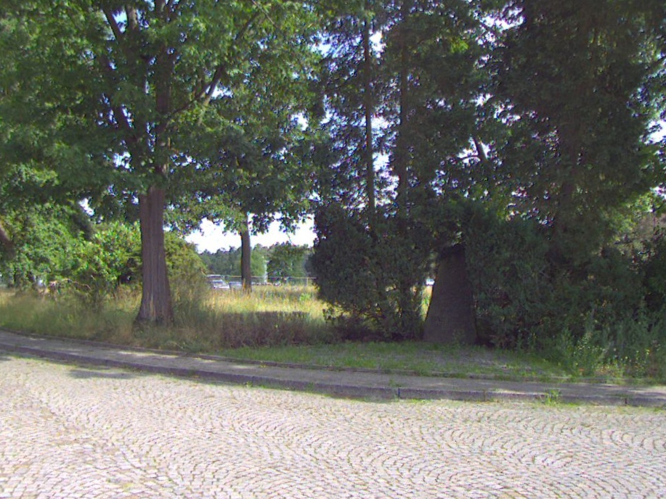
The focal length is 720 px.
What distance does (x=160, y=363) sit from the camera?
12406 millimetres

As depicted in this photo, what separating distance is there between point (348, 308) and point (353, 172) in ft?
9.97

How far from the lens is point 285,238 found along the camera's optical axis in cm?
4465

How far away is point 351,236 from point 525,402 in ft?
25.0

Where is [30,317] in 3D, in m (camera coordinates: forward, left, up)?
(18.08, 8.03, -1.73)

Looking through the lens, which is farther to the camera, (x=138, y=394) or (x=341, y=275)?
(x=341, y=275)

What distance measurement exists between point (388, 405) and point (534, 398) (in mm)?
2439

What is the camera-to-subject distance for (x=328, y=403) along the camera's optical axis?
8.78m

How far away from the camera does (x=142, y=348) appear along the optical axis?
1387 cm

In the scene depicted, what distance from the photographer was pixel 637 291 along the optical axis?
16.5m

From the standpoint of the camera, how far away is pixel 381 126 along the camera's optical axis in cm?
1708

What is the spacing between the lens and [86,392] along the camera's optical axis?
28.8ft

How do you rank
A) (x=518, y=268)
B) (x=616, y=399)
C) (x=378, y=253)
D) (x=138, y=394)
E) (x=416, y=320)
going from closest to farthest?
(x=138, y=394), (x=616, y=399), (x=518, y=268), (x=378, y=253), (x=416, y=320)

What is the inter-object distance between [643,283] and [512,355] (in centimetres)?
456

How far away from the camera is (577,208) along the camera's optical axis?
1695 cm

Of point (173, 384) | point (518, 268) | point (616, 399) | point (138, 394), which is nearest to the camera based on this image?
point (138, 394)

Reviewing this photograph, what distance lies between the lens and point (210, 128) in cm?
1529

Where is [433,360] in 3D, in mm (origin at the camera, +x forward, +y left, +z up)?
(12420, -1667, -1815)

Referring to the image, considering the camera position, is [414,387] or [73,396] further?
[414,387]

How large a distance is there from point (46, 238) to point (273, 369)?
28599mm

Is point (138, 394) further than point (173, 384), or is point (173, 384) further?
point (173, 384)

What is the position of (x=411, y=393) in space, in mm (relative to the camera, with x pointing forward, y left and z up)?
(10325, -1072, -1969)

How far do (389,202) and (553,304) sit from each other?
4111mm
